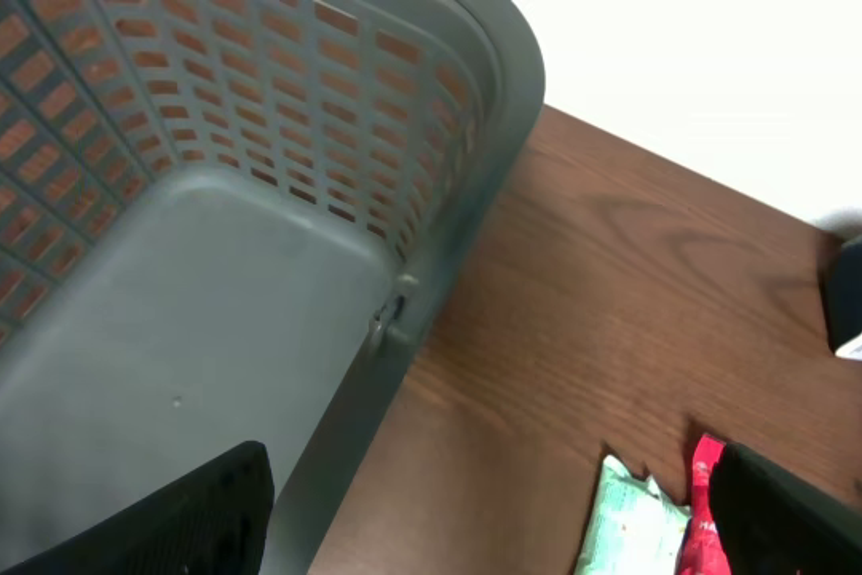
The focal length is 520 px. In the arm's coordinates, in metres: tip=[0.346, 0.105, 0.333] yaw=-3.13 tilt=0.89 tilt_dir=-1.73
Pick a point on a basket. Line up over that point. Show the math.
Basket: pixel (508, 96)
Spot straight below the gripper: (392, 504)
Offset right in the picture ≈ 0.023 m
Offset up in the picture ≈ 0.155 m
Picture right, in the arm's axes = (cos(yaw), sin(yaw)) = (cos(-3.13), sin(-3.13)) = (-1.000, -0.012)
Picture up, in the arm's axes = (-sin(yaw), cos(yaw)) = (0.012, -1.000)
Move = offset right * picture right + offset up * picture up = 0.023 * (-1.000, -0.012) + 0.155 * (0.012, -1.000) = (-0.021, -0.155) m
Goal = tip + move = (0.346, 0.105) + (-0.021, -0.155) = (0.325, -0.050) m
Length of the move = sqrt((-0.021)^2 + (-0.155)^2) = 0.156 m
Lined up to begin with (within 0.02 m)? 0.156 >= 0.02, so no
